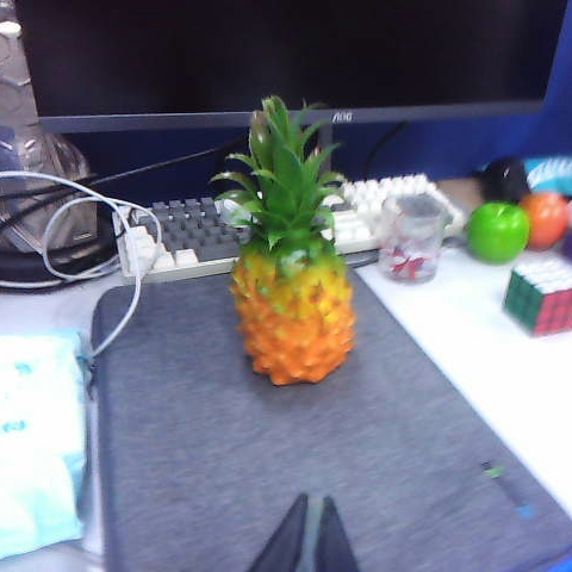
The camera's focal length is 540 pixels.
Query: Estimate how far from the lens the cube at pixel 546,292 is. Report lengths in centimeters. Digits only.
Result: 54.6
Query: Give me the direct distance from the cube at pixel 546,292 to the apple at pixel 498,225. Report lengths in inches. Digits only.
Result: 6.2
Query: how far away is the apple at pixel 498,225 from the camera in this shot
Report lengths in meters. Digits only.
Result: 0.681
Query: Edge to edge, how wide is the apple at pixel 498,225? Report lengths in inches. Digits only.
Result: 2.9
